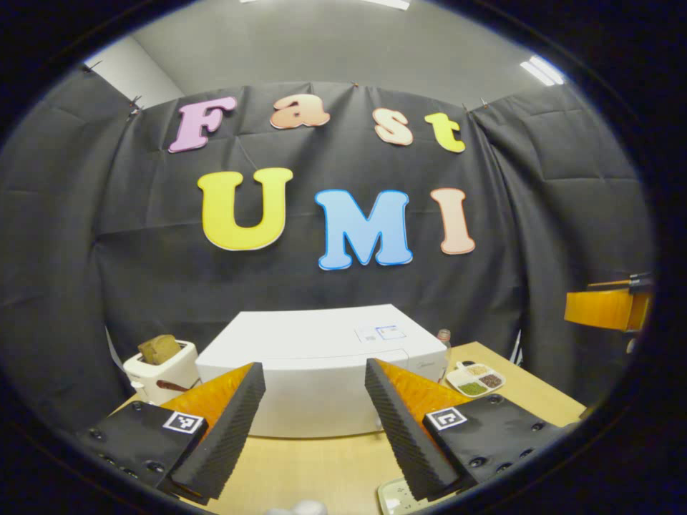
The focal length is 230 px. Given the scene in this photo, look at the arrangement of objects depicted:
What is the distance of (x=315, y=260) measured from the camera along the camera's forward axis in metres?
0.789

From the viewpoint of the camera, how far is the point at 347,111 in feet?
2.842

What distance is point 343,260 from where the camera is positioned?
0.811 metres

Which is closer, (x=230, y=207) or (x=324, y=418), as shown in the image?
(x=324, y=418)

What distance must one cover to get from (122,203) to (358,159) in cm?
98.6

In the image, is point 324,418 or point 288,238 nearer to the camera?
point 324,418

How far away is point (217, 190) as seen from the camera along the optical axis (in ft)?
2.315

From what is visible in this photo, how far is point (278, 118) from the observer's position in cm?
80.6

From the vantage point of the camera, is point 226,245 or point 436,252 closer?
point 226,245

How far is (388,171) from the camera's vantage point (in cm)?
88.2

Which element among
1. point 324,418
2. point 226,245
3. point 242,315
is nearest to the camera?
point 324,418

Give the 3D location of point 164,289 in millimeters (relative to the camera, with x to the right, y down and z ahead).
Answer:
(-618, 127, 614)

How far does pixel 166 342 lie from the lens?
0.431 m

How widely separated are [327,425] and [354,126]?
45.51 inches

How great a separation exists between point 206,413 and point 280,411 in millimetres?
342

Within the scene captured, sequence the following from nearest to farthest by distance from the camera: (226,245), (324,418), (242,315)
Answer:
1. (324,418)
2. (242,315)
3. (226,245)

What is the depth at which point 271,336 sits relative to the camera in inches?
16.78

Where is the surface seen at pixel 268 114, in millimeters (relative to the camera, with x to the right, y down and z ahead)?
(-307, -734, 799)

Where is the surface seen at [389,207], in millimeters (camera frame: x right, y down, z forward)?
(183, -218, 861)

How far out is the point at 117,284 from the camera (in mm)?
530

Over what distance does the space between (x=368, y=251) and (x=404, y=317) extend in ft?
1.231

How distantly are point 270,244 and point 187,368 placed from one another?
1.730 ft

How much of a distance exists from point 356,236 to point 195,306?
2.119ft
